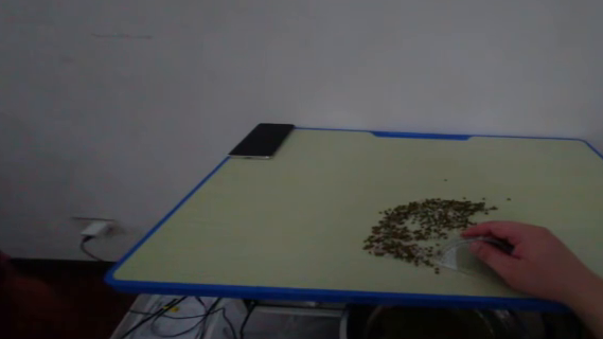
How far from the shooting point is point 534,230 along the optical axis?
0.272 meters

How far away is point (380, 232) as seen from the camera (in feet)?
1.254

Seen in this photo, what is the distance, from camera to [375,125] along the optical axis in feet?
2.131

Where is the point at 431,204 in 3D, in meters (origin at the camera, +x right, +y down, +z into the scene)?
(0.167, 0.061, 0.412)

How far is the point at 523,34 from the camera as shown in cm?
54.3

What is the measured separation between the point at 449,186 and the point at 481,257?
0.610 ft

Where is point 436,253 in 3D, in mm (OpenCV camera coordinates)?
(143, 121, 336)

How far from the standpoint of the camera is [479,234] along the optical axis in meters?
0.306

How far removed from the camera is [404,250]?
0.347 metres

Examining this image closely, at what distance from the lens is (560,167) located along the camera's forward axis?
1.517 ft

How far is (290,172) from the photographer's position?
52.9 cm

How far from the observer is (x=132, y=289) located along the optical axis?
1.238 ft

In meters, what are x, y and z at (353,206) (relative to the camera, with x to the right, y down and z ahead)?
(0.067, 0.065, 0.433)
